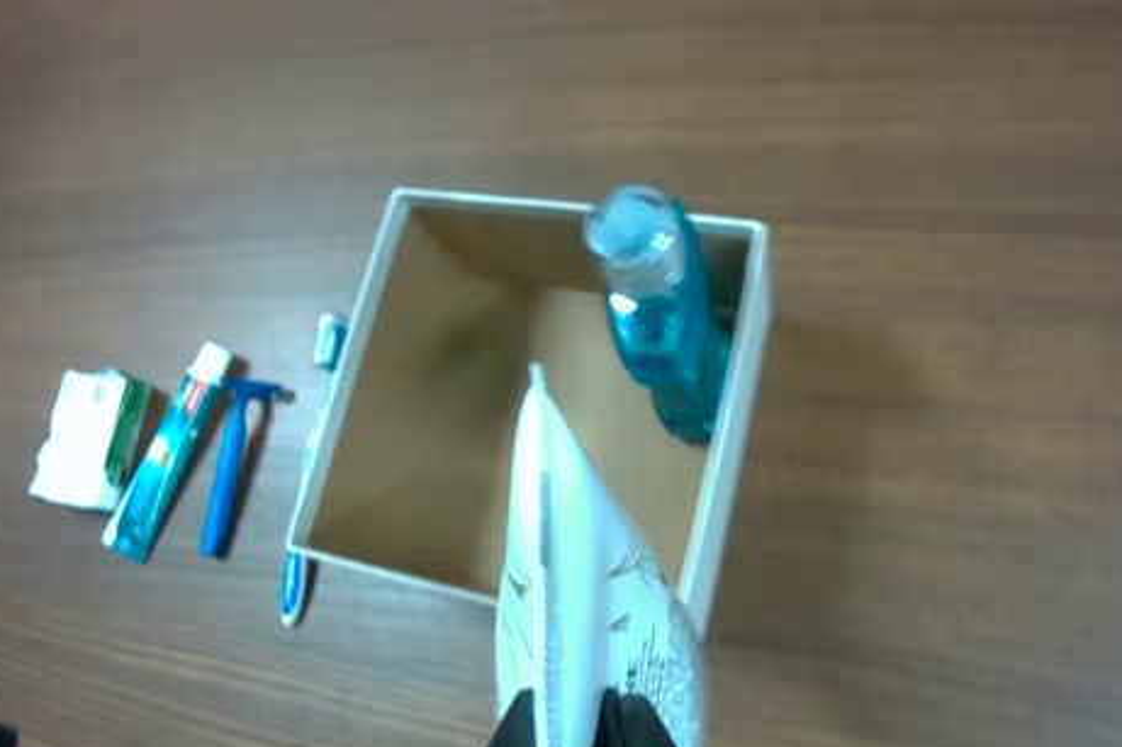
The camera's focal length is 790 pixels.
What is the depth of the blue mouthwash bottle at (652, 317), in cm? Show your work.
True size ≈ 4.1 cm
Edge pixels: (611, 331), (708, 300)
Apparent size = √((708 − 611)² + (331 − 300)²) = 102 px
Depth = focal length × true size / apparent size = 790 × 4.1 / 102 = 31.8 cm
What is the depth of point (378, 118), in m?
0.539
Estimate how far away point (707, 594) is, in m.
0.386
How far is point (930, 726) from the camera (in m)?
0.373
